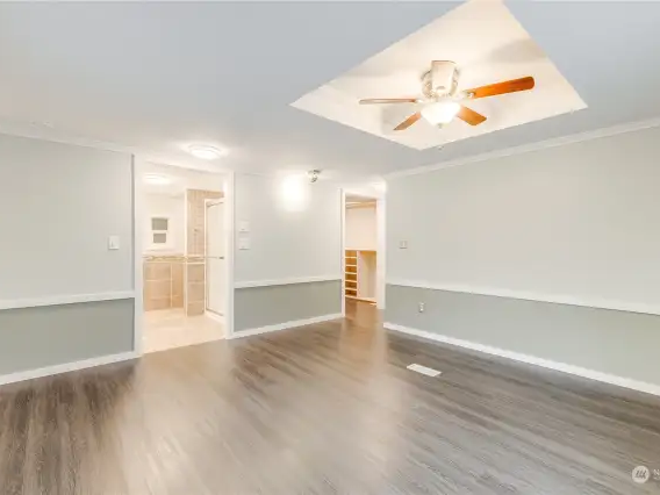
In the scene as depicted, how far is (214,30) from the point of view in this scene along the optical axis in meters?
1.70

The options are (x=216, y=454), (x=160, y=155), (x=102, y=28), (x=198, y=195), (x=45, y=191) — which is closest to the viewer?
(x=102, y=28)

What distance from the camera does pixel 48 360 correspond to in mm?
3381

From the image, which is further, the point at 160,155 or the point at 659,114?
the point at 160,155

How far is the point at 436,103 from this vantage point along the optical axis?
2490 mm

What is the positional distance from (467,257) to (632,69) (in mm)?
2421

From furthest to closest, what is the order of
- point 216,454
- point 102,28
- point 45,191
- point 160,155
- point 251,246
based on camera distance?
point 251,246, point 160,155, point 45,191, point 216,454, point 102,28

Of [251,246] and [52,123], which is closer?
[52,123]

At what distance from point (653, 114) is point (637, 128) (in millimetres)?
186

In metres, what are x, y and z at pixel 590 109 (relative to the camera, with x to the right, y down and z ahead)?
(2.00, -1.05, 2.58)

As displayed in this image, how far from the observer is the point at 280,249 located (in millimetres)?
5087

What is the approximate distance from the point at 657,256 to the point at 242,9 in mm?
3450

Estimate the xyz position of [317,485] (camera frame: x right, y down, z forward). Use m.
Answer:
(-0.06, 1.21, 1.79)

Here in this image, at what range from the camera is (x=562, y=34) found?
1.65m

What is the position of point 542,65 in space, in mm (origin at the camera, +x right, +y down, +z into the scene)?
(1566, -1340, 2506)

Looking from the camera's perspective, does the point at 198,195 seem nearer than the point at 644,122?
No

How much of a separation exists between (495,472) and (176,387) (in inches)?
99.3

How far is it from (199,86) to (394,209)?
10.6ft

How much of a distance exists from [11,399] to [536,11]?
14.0 ft

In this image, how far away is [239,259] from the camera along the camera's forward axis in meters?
4.69

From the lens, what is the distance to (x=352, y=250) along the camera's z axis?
7.79 metres

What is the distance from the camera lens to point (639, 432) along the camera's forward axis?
2.18m

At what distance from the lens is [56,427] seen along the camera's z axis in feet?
7.89
